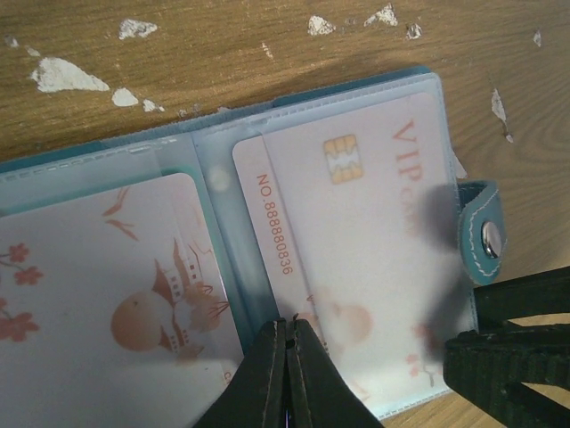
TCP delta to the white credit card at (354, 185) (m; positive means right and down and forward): [0.017, -0.041, 0.013]
